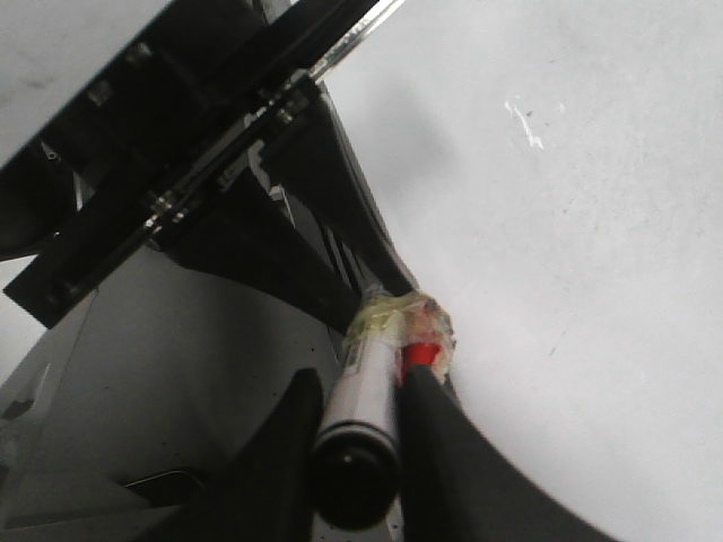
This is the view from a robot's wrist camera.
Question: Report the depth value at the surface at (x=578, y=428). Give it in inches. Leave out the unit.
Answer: 7.9

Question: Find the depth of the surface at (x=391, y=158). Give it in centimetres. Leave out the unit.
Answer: 28.2

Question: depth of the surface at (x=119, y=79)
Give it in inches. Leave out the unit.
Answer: 5.2

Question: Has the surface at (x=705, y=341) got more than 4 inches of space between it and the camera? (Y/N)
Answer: Y

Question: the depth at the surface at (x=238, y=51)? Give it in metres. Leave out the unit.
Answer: 0.130

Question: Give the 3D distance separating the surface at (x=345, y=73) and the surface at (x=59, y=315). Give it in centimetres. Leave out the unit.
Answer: 21.7

